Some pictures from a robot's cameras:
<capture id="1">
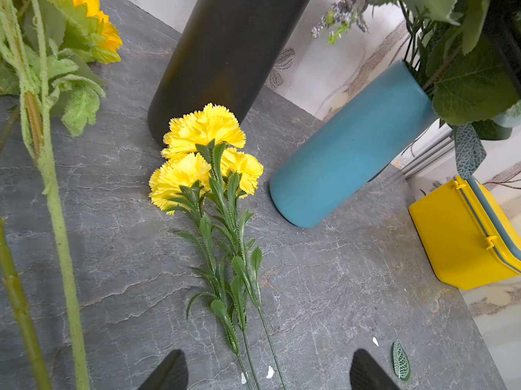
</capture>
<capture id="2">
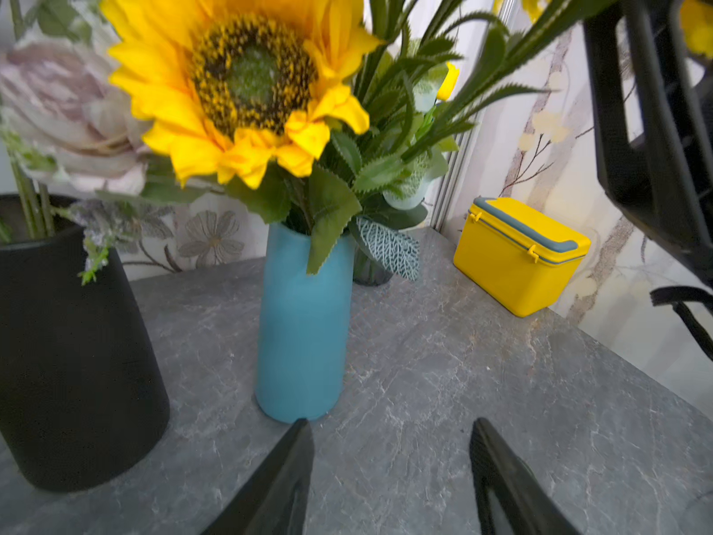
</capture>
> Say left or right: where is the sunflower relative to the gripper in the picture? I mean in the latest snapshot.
Left.
